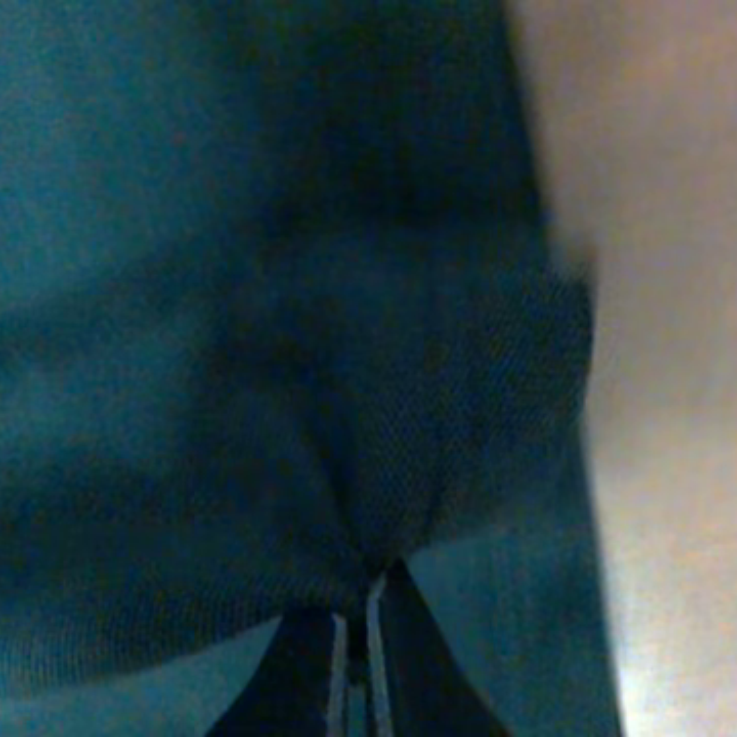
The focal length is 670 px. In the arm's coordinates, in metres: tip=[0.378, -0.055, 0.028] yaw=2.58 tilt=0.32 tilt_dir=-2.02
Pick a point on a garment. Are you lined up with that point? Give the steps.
Garment: at (142, 324)
Going straight down, the gripper lands at: (357, 536)
Error right in the image ≈ -0.042 m
Error up in the image ≈ 0.039 m
Image right, in the arm's axes = (cos(yaw), sin(yaw)) = (cos(2.58), sin(2.58)) = (-0.846, 0.533)
Image up, in the arm's axes = (-sin(yaw), cos(yaw)) = (-0.533, -0.846)
Move = error right × image right + error up × image up = -0.042 × (-0.846, 0.533) + 0.039 × (-0.533, -0.846) = (0.015, -0.055) m
Target = tip + move = (0.378, -0.055) + (0.015, -0.055) = (0.393, -0.110) m
Length of the move = √(0.015² + (-0.055)²) = 0.057 m
Lined up (within 0.02 m)? 0.057 ≥ 0.02, so no
